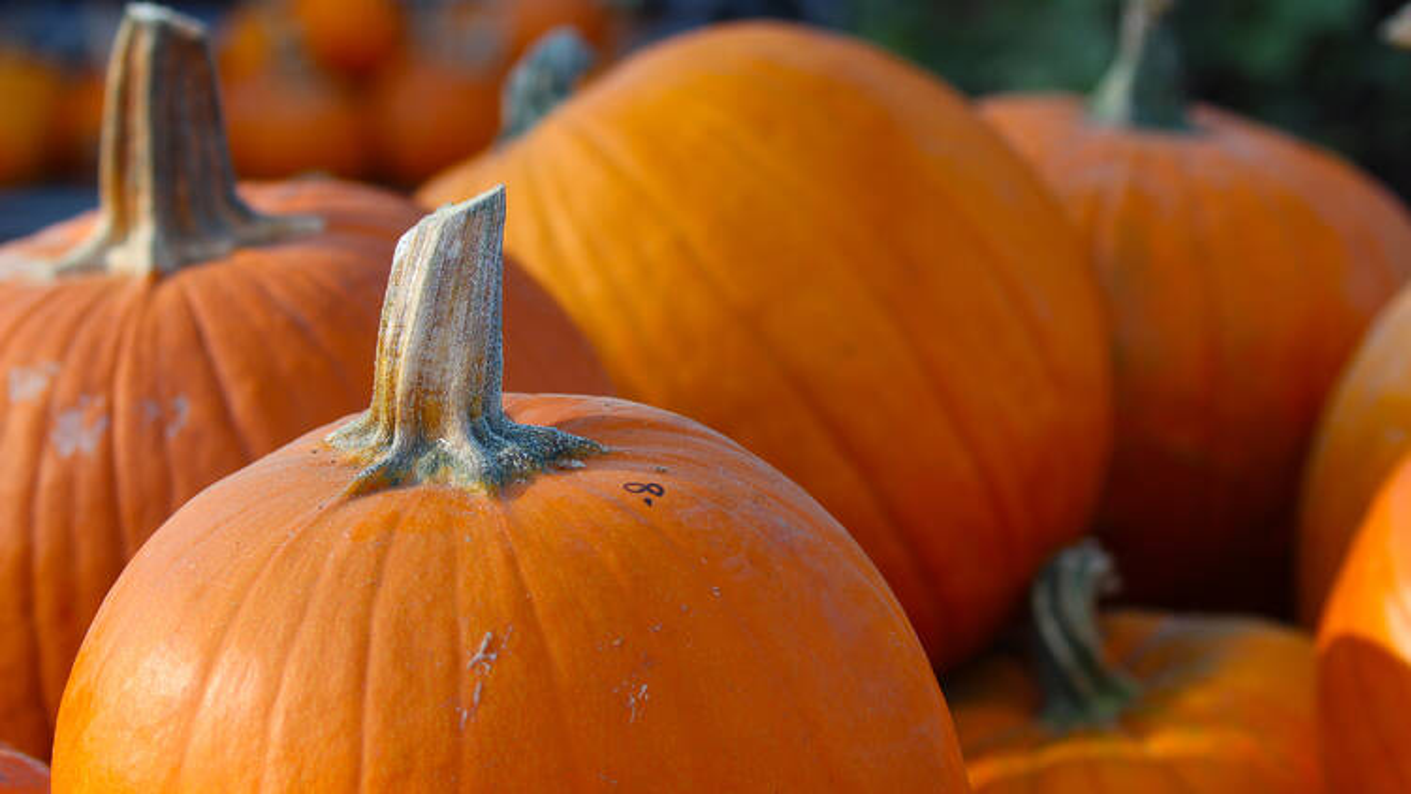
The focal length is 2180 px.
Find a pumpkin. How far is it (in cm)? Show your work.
Position in the image: (830, 294)
Edge pixels: (570, 63), (1084, 520)
Apparent span = √((1084 − 570)² + (520 − 63)²) = 688 px
True span ≈ 29.3 cm
Depth = focal length × true span / apparent span = 2180 × 29.3 / 688 = 92.8 cm
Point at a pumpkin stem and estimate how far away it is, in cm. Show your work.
Position in the image: (448, 367)
Edge pixels: (448, 206), (448, 484)
Apparent span = 484 − 206 = 278 px
True span ≈ 7.8 cm
Depth = focal length × true span / apparent span = 2180 × 7.8 / 278 = 61.2 cm
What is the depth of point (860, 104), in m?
0.958
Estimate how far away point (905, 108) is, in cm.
96.6
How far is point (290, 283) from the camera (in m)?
0.772
